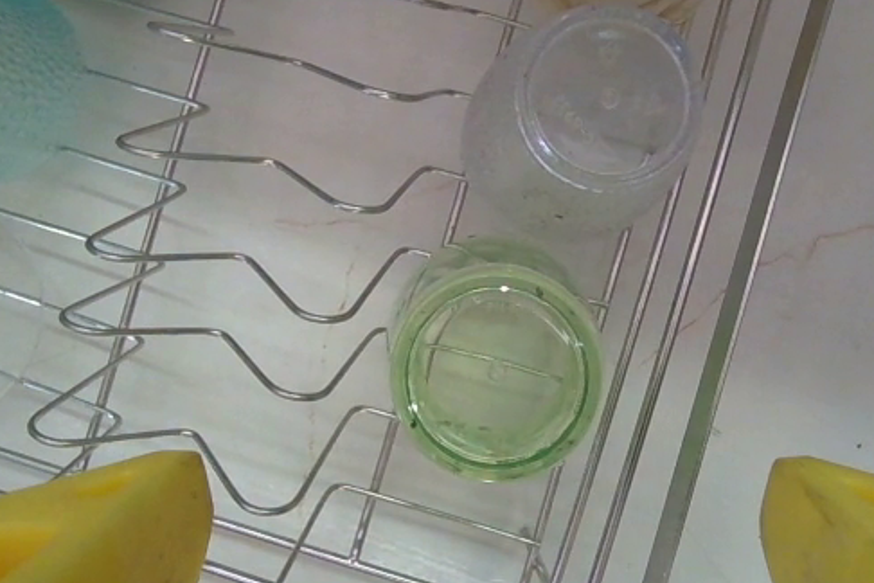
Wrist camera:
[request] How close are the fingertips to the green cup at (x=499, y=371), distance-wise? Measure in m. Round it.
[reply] 0.09m
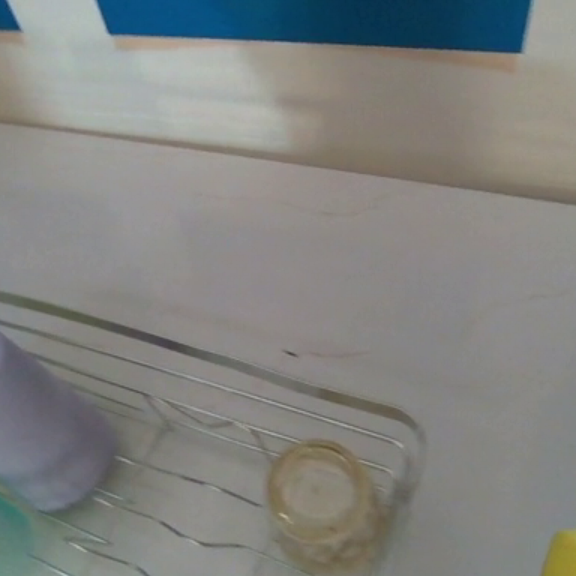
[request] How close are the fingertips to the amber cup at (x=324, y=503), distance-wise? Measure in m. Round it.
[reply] 0.23m
